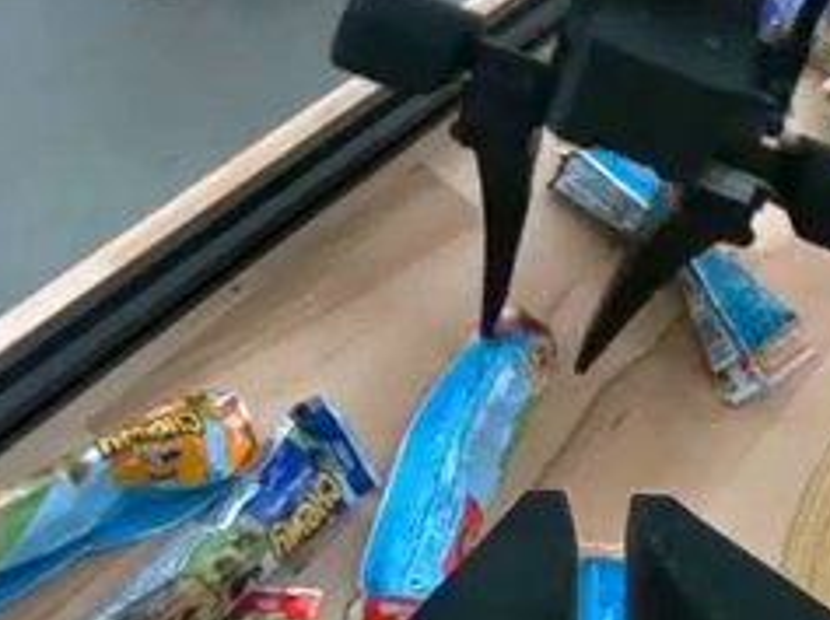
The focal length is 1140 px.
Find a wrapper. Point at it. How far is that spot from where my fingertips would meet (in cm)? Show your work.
Where the fingertips would meet: at (602, 541), depth ≈ 11.0 cm
Wrapper: at (460, 439), depth ≈ 37.2 cm
Forward = object depth - fingertip depth = 37.2 - 11.0 = 26.2 cm
Right of the fingertips ≈ -2.2 cm
Down from the fingertips ≈ 1.2 cm
Distance = √(forward² + right² + down²) = √(26.2² + (-2.2)² + 1.2²) = 26.3 cm
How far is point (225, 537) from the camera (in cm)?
33.6
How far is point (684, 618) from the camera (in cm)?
7.9
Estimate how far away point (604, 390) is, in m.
0.423
